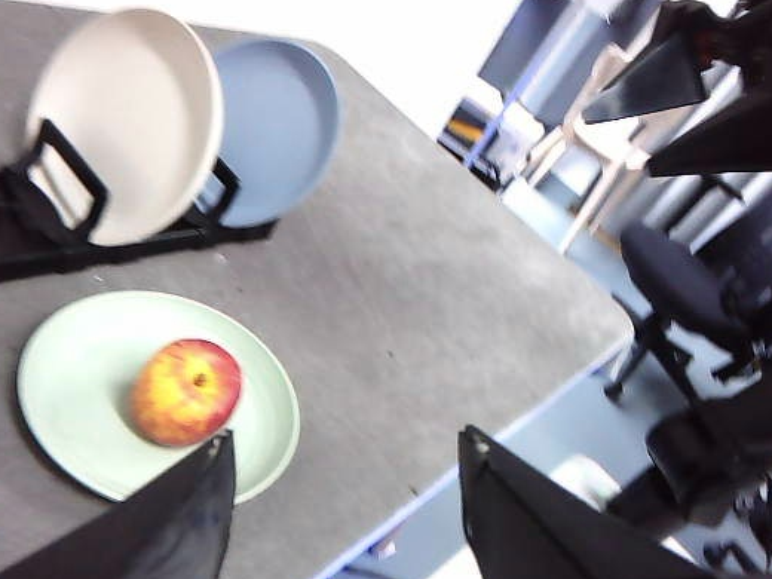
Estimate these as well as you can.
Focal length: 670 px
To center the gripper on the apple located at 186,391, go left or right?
left
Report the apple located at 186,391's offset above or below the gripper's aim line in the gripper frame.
13.0cm down
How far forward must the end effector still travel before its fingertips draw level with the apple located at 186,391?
28.1cm
